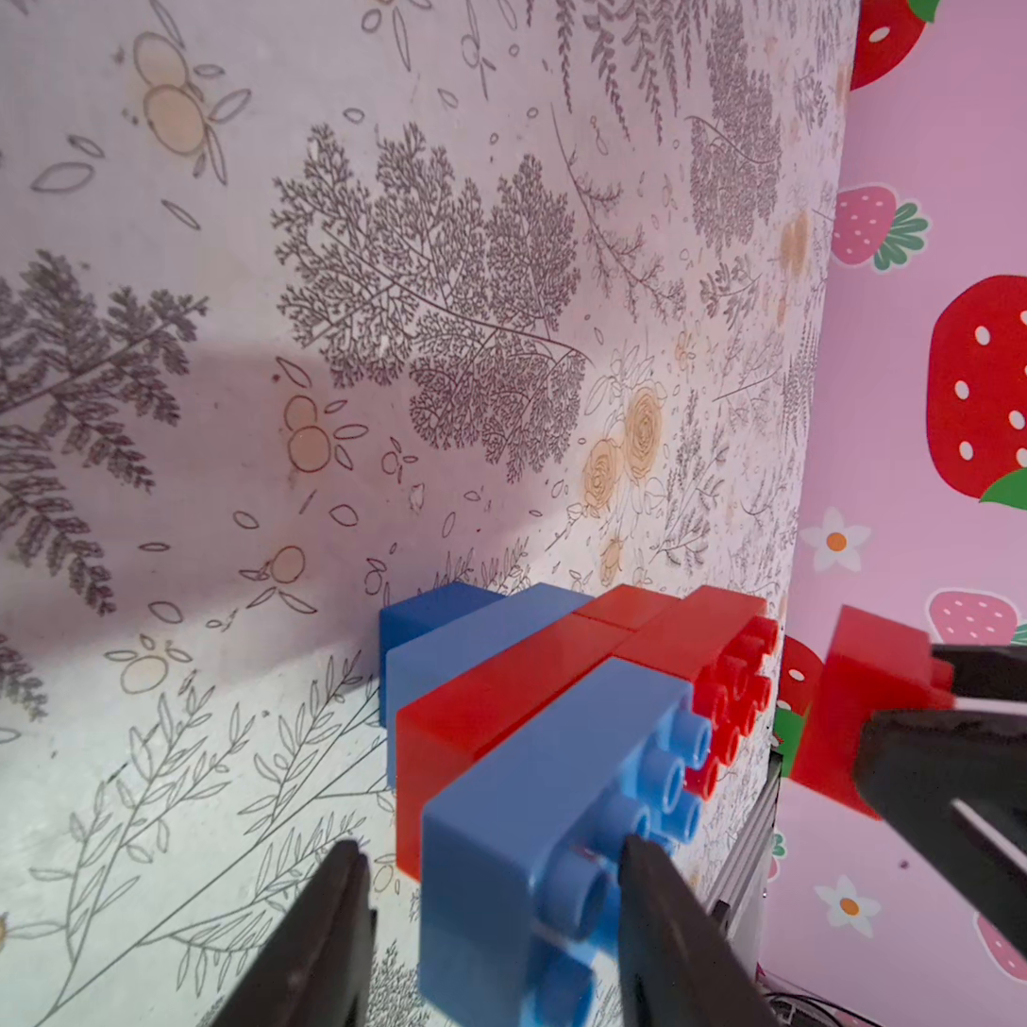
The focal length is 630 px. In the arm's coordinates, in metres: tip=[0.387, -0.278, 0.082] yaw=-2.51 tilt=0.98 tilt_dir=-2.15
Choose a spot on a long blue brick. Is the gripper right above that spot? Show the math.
Long blue brick: at (424, 613)
Where the gripper would land: (233, 721)
Gap right in the image ≈ 0.047 m
Gap up in the image ≈ 0.012 m
Image right, in the arm's axes = (cos(yaw), sin(yaw)) = (cos(-2.51), sin(-2.51)) = (-0.807, -0.590)
Image up, in the arm's axes = (-sin(yaw), cos(yaw)) = (0.590, -0.807)
Move = gap right × image right + gap up × image up = 0.047 × (-0.807, -0.590) + 0.012 × (0.590, -0.807) = (-0.031, -0.037) m
Goal = tip + move = (0.387, -0.278) + (-0.031, -0.037) = (0.356, -0.315) m
Length of the move = √((-0.031)² + (-0.037)²) = 0.048 m
Lined up (within 0.02 m)? 0.048 ≥ 0.02, so no
